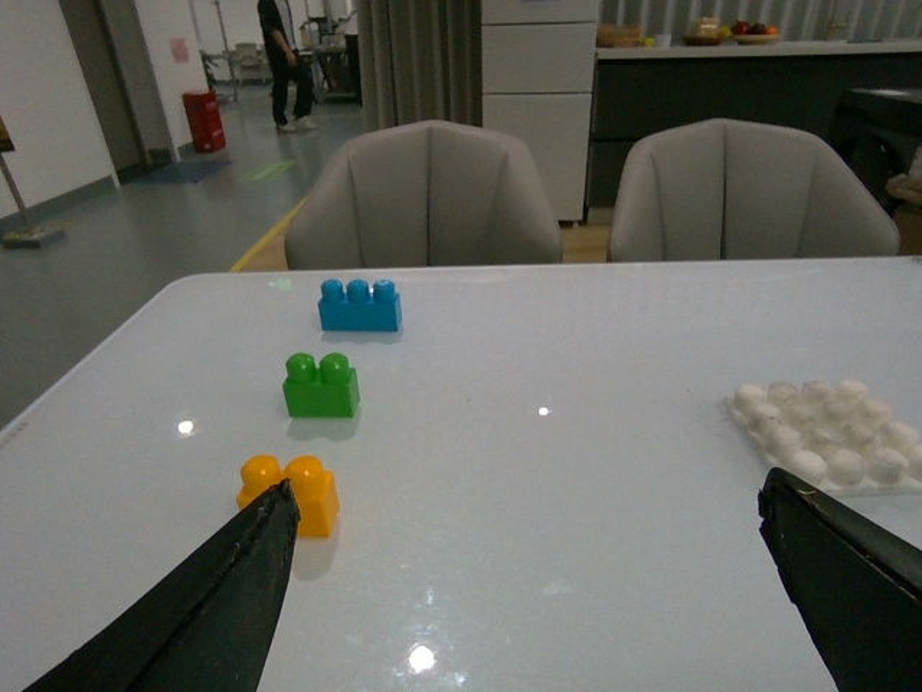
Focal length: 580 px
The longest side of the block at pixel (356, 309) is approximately 4.0 inches.
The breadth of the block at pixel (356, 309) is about 2.5 inches.
